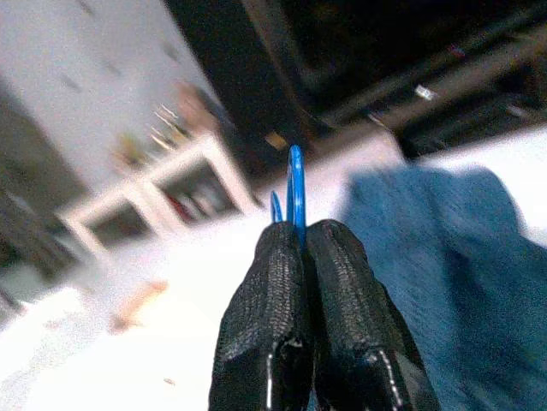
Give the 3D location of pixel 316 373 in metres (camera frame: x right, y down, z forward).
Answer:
(0.008, 0.031, 0.063)

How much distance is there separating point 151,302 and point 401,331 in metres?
0.415

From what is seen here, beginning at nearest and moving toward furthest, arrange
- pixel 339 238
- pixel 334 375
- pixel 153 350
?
pixel 334 375
pixel 339 238
pixel 153 350

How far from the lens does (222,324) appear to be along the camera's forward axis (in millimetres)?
66

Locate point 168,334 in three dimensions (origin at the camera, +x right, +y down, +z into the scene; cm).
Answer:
(-10.4, 12.7, 33.8)

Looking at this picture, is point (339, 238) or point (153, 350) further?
point (153, 350)

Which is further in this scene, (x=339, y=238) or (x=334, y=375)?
(x=339, y=238)

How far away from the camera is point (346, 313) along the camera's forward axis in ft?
0.203

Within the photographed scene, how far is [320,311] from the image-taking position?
0.221 feet

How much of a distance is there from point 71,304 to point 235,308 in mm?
972

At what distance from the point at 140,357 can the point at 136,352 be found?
0.012 m

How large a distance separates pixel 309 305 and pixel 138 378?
1.025ft

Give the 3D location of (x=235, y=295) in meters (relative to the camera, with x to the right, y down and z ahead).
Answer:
(-0.008, 0.018, 0.069)

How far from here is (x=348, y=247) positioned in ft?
0.256

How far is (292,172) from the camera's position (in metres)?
0.115

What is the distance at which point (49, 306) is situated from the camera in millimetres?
877

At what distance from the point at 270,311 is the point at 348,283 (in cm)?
1.7

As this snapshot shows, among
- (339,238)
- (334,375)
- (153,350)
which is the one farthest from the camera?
(153,350)

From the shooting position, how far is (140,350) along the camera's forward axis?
345mm

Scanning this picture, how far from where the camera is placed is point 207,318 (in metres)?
0.335

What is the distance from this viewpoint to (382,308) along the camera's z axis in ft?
0.204

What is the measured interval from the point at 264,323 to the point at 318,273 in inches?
0.80

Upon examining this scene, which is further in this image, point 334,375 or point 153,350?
point 153,350
